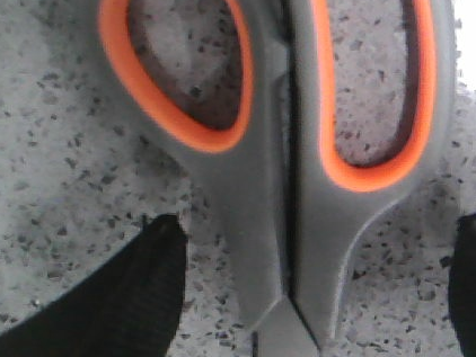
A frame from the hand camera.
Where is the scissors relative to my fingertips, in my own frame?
It needs 0.006m left, 0.012m down and 0.011m forward.
